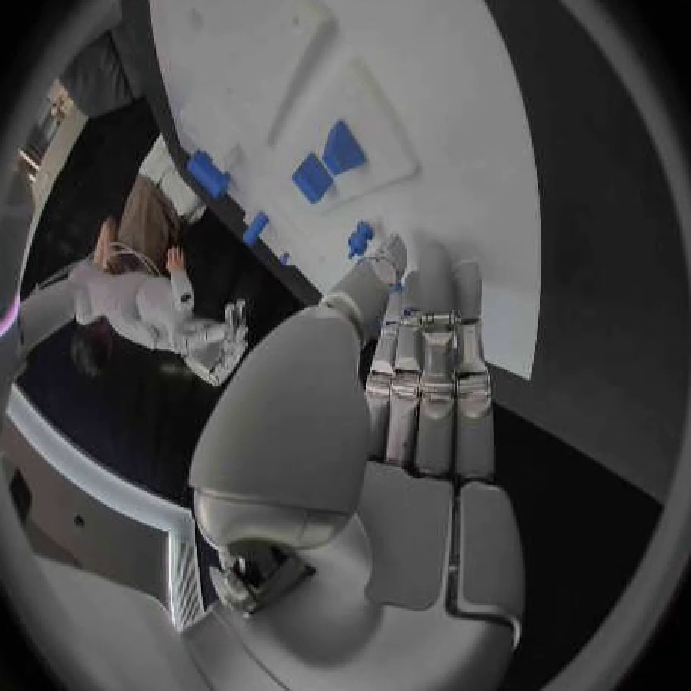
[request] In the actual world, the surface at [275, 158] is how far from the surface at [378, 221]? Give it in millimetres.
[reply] 98mm
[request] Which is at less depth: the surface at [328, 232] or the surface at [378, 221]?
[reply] The surface at [378, 221]
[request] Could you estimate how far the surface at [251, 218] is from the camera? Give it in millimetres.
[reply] 286mm
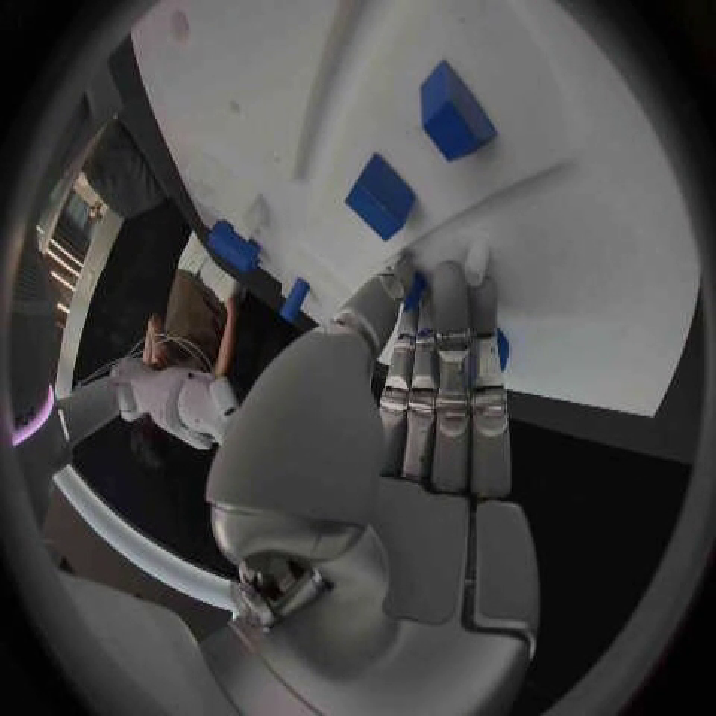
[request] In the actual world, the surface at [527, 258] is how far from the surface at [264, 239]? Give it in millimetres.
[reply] 224mm
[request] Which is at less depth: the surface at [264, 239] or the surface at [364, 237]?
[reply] The surface at [364, 237]
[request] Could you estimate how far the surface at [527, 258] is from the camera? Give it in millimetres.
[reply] 64mm
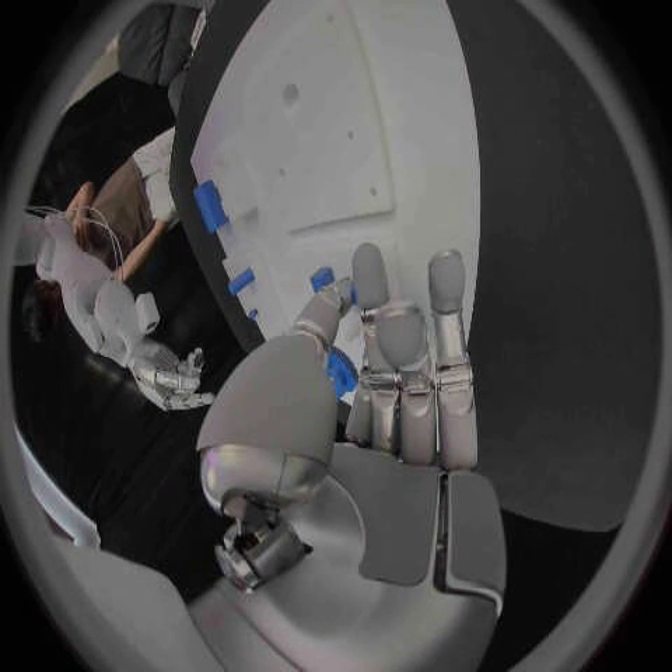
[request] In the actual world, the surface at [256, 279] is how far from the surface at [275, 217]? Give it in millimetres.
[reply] 96mm
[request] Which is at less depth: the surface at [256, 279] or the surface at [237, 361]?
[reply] The surface at [256, 279]
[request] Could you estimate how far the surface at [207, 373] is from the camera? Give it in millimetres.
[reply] 1018mm
